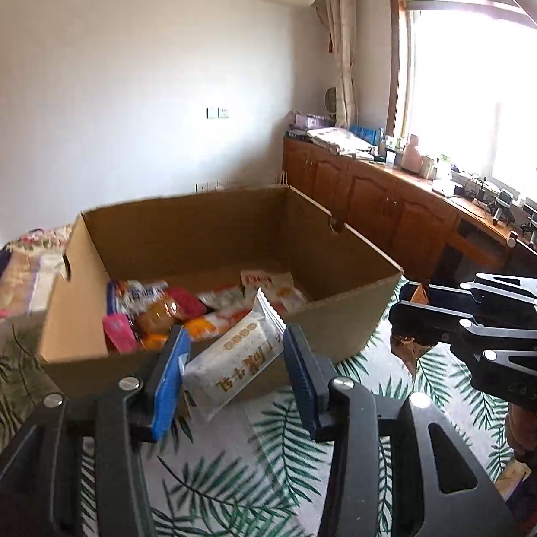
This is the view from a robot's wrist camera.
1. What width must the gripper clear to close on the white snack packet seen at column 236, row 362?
around 2.4 cm
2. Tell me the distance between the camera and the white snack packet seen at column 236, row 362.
around 10.7 cm
